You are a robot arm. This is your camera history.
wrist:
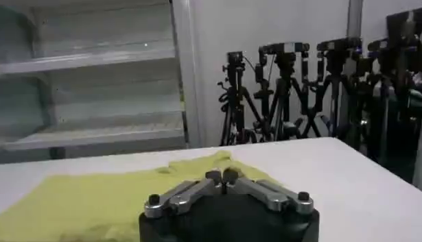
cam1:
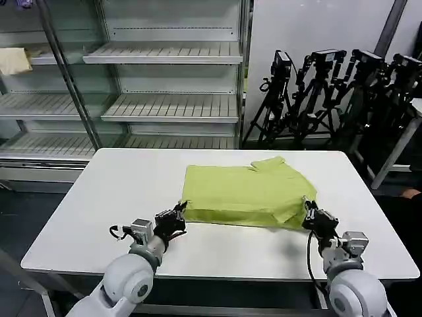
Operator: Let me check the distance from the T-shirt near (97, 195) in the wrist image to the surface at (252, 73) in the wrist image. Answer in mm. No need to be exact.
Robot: ~1310 mm
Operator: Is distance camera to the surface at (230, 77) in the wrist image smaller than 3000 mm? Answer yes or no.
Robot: yes
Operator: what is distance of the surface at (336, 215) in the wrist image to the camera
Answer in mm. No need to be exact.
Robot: ~325 mm
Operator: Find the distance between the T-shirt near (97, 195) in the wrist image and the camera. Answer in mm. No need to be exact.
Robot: ~429 mm
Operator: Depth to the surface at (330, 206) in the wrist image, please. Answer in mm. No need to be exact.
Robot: ~345 mm
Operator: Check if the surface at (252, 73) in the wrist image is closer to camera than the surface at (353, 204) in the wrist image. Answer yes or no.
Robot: no
